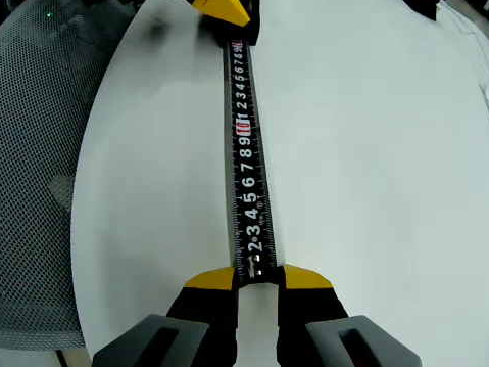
Measured across, the tape measure comes to 23 millimetres.
